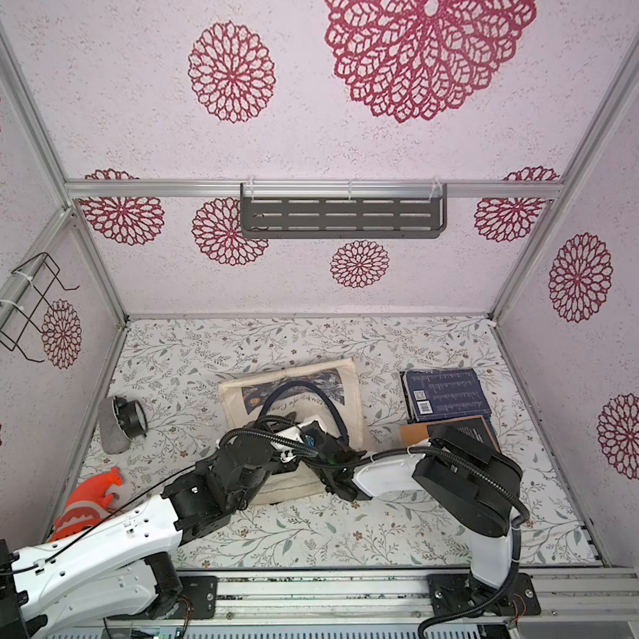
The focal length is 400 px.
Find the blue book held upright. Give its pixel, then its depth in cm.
(427, 392), 99.6 cm
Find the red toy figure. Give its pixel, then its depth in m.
(89, 502), 0.799 m
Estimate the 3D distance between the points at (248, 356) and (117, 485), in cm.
46.8
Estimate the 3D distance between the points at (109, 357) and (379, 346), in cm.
81.1
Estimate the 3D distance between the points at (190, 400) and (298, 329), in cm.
38.9
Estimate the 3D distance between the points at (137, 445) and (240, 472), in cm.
53.3
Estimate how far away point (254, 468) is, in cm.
52.8
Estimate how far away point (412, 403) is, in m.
0.984
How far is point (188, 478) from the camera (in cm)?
56.5
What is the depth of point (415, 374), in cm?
101.9
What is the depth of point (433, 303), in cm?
125.9
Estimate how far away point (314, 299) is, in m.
1.244
